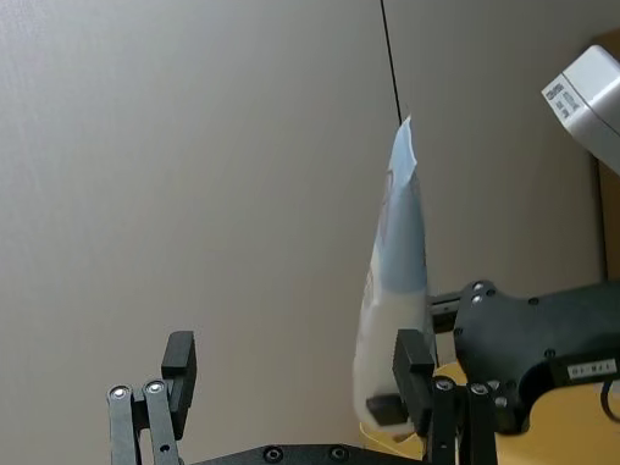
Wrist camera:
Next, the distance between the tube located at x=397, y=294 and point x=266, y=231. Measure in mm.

~247 mm

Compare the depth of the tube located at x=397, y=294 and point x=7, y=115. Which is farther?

point x=7, y=115

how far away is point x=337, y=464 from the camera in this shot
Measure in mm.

~124 mm

